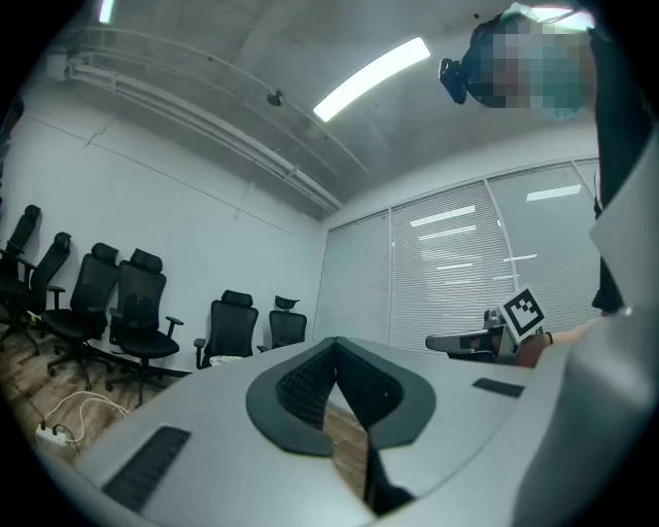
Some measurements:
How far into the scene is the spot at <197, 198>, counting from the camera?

143 cm

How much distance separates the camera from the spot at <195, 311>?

131 cm

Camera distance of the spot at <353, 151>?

224 cm

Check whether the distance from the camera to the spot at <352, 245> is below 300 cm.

yes

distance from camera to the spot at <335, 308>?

192 cm

